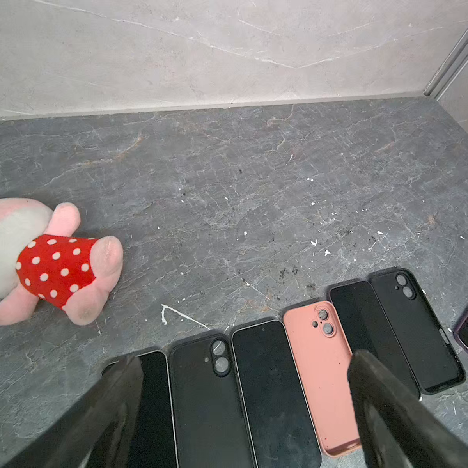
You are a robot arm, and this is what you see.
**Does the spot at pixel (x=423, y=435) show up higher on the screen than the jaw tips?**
no

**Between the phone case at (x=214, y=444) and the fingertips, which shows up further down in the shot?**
the phone case at (x=214, y=444)

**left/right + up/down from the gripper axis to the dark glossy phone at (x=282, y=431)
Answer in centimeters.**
right: 3.9 centimeters, then down: 23.2 centimeters

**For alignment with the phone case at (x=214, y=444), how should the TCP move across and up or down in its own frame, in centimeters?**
left: 3.3 centimeters, then down: 22.9 centimeters

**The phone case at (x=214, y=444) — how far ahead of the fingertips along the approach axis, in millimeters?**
85 millimeters

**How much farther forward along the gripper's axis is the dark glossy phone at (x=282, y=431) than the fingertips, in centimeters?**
9.8 centimeters

